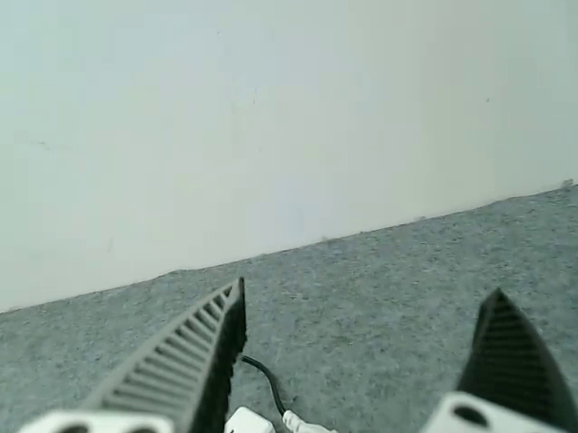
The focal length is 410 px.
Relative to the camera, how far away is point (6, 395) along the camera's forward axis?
1.117ft

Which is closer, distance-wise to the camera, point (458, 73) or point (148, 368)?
point (148, 368)

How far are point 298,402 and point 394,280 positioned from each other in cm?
16.1

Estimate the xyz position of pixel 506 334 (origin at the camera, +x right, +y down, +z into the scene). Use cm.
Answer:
(5.1, 2.8, 9.6)

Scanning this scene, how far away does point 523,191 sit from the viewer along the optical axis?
0.504 m

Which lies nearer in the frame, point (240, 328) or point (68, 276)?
point (240, 328)

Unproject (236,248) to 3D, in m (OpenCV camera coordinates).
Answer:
(-0.063, 0.038, 0.495)

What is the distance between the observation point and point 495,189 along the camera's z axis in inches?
19.61

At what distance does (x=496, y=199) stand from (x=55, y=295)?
0.541 meters

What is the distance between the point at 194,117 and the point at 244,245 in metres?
0.160

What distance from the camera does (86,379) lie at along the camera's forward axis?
345 mm

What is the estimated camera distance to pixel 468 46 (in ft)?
1.373

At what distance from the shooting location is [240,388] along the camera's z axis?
310 millimetres

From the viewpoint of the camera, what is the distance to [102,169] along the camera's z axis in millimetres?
433

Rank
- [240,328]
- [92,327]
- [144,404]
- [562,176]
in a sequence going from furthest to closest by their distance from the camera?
[562,176]
[92,327]
[240,328]
[144,404]

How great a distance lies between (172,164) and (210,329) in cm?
36.7

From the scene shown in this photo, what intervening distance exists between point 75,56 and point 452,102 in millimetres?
380

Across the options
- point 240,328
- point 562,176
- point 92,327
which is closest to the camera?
point 240,328

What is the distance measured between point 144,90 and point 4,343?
288 mm

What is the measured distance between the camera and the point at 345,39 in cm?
40.5

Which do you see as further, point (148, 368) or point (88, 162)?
point (88, 162)

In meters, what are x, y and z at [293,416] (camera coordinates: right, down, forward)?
(0.003, 0.127, 0.261)

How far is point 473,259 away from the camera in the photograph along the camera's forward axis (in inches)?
16.19
